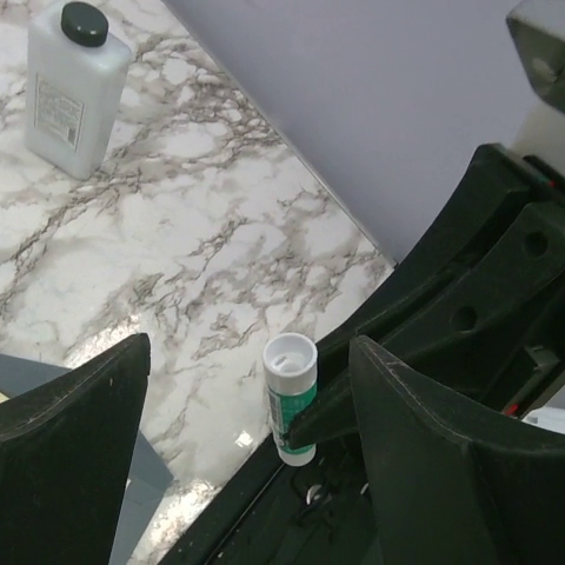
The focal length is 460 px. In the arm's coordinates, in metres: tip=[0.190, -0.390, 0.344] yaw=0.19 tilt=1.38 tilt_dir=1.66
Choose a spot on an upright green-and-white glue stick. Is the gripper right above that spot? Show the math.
Upright green-and-white glue stick: pixel (288, 394)
Going straight down, the gripper lands at: (94, 461)
Error right in the picture ~ 0.022 m
Error up in the picture ~ -0.010 m (measured parallel to the ground, though from here the point appears above the landing spot)
Picture right, in the arm's axes = (cos(yaw), sin(yaw)) = (cos(0.19), sin(0.19)) = (0.982, 0.189)
Picture up, in the arm's axes = (-sin(yaw), cos(yaw)) = (-0.189, 0.982)
Move = error right * picture right + error up * picture up = 0.022 * (0.982, 0.189) + (-0.010) * (-0.189, 0.982) = (0.023, -0.006) m
Goal = tip + move = (0.190, -0.390) + (0.023, -0.006) = (0.213, -0.396) m
Distance to move = sqrt(0.023**2 + (-0.006)**2) = 0.024 m
Lined up (within 0.02 m)? 0.024 >= 0.02, so no
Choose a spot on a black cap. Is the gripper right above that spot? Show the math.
Black cap: pixel (85, 24)
Going straight down, the gripper lands at: (94, 461)
Error right in the picture ~ -0.086 m
Error up in the picture ~ 0.304 m
Picture right, in the arm's axes = (cos(yaw), sin(yaw)) = (cos(0.19), sin(0.19)) = (0.982, 0.189)
Picture up, in the arm's axes = (-sin(yaw), cos(yaw)) = (-0.189, 0.982)
Move = error right * picture right + error up * picture up = -0.086 * (0.982, 0.189) + 0.304 * (-0.189, 0.982) = (-0.142, 0.282) m
Goal = tip + move = (0.190, -0.390) + (-0.142, 0.282) = (0.048, -0.108) m
Distance to move = sqrt((-0.142)**2 + 0.282**2) = 0.316 m
Lined up (within 0.02 m)? 0.316 >= 0.02, so no
